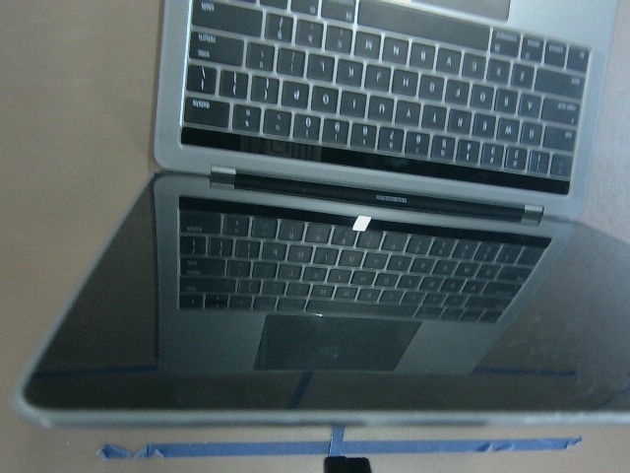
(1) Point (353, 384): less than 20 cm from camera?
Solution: yes
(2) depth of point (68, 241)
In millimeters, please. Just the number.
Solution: 278
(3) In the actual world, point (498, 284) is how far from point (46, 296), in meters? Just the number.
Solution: 0.258
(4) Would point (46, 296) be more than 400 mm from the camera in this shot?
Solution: no
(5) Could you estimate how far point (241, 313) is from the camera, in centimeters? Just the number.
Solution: 14.2
